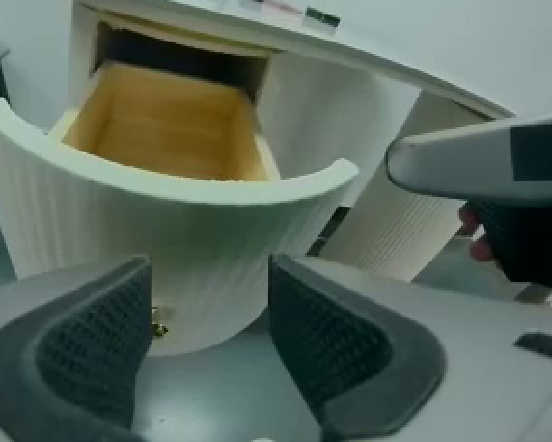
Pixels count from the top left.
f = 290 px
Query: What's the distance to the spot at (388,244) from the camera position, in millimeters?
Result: The distance between the lens and the spot at (388,244) is 861 mm.
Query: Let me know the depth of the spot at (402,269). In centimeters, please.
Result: In camera coordinates, the spot at (402,269) has a depth of 90.9 cm.
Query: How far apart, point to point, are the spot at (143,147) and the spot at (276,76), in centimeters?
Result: A string stretched from the spot at (143,147) to the spot at (276,76) would measure 24.1 cm.
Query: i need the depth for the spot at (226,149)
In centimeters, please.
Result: The camera sees the spot at (226,149) at a depth of 44.7 cm.
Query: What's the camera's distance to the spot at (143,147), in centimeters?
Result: From the viewpoint of this photo, the spot at (143,147) is 40.7 cm away.
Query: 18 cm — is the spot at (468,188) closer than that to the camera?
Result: Yes.
